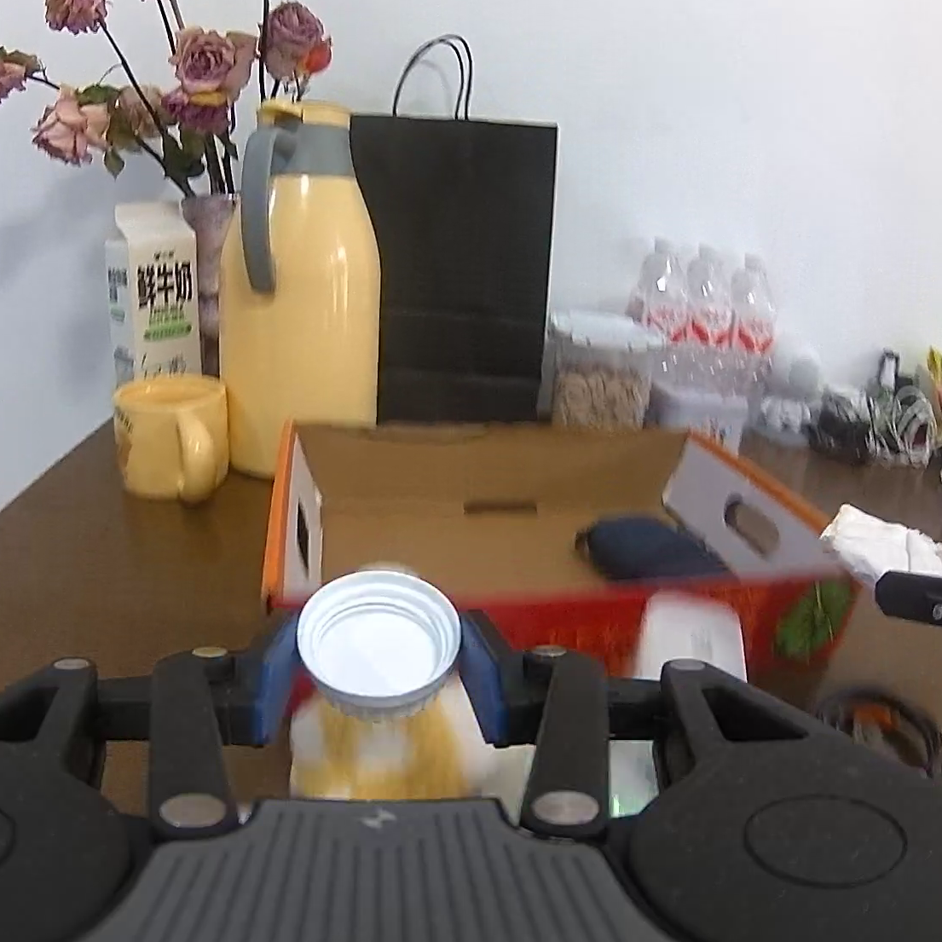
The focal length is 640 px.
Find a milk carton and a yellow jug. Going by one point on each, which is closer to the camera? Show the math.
Milk carton: at (152, 262), depth ≈ 54.2 cm
Yellow jug: at (298, 262), depth ≈ 46.7 cm
Comparison: 46.7 < 54.2
Answer: yellow jug
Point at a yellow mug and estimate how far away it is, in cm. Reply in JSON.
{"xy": [170, 424], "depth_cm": 45.9}
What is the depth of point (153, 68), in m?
0.622
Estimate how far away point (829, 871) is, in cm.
4.1
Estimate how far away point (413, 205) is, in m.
0.589
